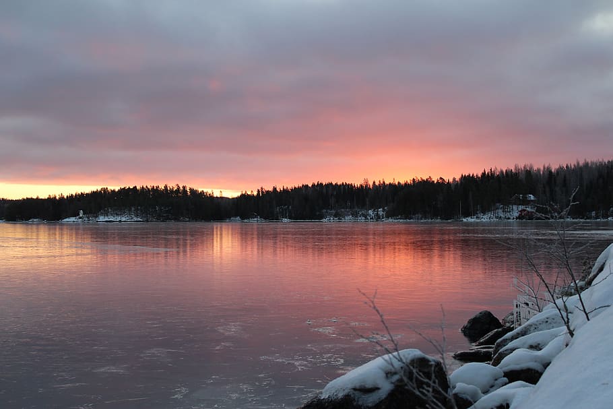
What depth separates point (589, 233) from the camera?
5600 cm

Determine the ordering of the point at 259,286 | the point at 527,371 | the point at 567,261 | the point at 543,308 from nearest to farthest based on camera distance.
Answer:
the point at 567,261
the point at 527,371
the point at 543,308
the point at 259,286

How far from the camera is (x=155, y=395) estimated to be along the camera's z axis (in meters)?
8.59

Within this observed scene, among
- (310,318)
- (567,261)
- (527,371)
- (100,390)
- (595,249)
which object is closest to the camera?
(567,261)

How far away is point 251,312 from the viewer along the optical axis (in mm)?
15141

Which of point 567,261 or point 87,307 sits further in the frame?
point 87,307

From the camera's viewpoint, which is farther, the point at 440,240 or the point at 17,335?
the point at 440,240

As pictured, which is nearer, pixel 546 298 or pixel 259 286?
pixel 546 298

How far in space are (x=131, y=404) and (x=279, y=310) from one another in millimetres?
7569

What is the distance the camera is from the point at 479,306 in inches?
642

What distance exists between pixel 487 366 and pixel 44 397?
24.1 ft

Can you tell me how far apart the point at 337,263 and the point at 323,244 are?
17.3 m

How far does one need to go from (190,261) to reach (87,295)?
1228 centimetres

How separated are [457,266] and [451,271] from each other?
6.36 ft

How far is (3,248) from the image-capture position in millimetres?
42875

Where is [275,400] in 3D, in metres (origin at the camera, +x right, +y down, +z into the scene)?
(-0.53, 3.30, 8.36)

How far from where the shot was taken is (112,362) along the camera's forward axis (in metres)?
10.3

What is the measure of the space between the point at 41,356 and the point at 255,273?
45.5 feet

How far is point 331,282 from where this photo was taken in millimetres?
21172

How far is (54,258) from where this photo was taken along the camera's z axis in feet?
106

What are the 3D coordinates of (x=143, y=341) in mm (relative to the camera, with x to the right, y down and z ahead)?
(-3888, 3269, 11859)

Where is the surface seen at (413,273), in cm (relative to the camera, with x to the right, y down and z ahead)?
(523, 334, 2414)

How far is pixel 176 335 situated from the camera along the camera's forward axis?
490 inches
